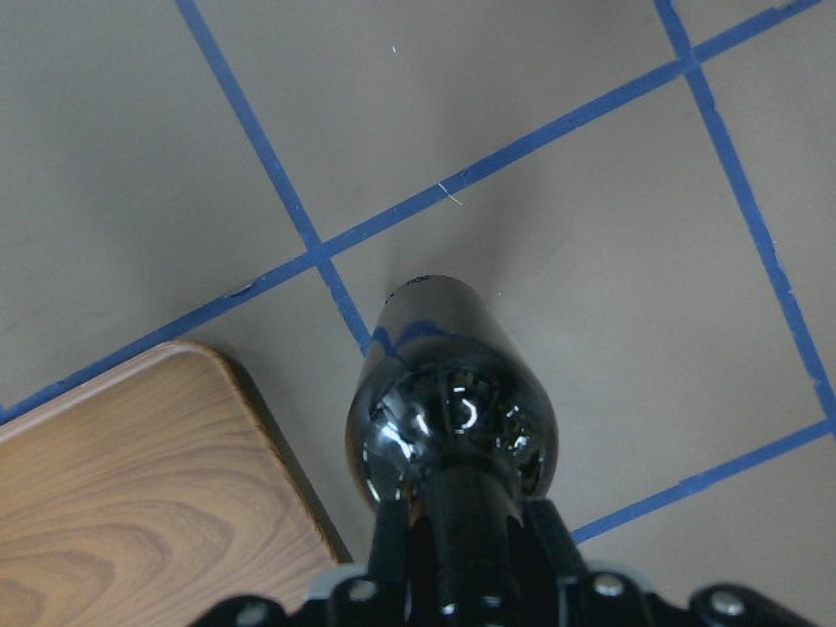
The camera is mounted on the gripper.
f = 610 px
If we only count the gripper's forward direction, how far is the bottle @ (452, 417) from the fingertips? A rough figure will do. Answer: That'd be 0.02 m.
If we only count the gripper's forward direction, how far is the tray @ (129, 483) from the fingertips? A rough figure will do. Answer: That'd be 0.24 m.
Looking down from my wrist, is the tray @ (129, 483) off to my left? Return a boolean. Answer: True
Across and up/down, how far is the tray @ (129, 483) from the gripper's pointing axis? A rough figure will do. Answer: It's 0.21 m left and 0.08 m down.
